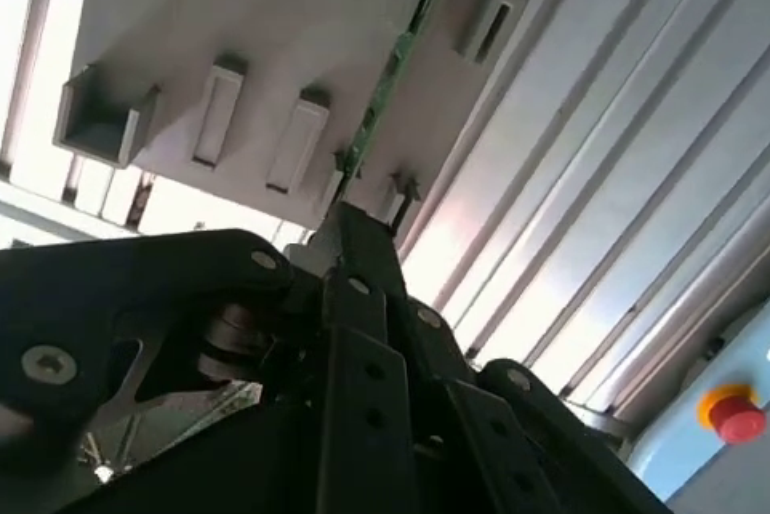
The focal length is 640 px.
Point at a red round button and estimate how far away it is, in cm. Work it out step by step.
Pixel: (737, 418)
Edge pixels: (719, 402), (755, 438)
Span in pixels = √((755 - 719)² + (438 - 402)²) = 51 px
Real span ≈ 3.0 cm
Distance from the camera = focal length × real span / span in pixels = 640 × 3.0 / 51 = 37.6 cm
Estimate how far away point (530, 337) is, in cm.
42.3
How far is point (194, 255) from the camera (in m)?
0.11
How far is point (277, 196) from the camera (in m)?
0.35
